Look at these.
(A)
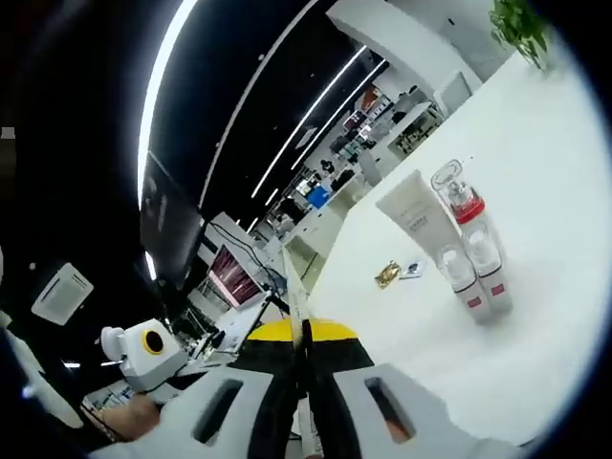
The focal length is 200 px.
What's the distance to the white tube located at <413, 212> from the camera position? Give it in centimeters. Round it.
19
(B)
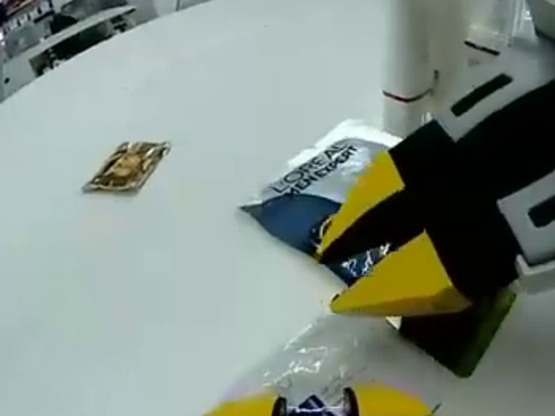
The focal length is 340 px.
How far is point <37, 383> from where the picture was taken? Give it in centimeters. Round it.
13
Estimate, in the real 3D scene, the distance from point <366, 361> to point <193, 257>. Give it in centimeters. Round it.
11
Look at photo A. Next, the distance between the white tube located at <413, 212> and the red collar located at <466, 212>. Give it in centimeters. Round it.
6
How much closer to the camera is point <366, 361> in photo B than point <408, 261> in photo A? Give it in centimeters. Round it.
27
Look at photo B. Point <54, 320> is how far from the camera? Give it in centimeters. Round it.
16
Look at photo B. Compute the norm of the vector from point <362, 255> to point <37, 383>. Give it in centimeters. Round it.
19
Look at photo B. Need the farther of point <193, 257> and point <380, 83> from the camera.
point <380, 83>
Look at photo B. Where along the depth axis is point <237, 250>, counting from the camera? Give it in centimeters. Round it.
18
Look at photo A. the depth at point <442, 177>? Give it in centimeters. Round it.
16
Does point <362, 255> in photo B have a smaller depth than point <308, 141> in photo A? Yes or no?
yes
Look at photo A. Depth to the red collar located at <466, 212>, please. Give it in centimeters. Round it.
15
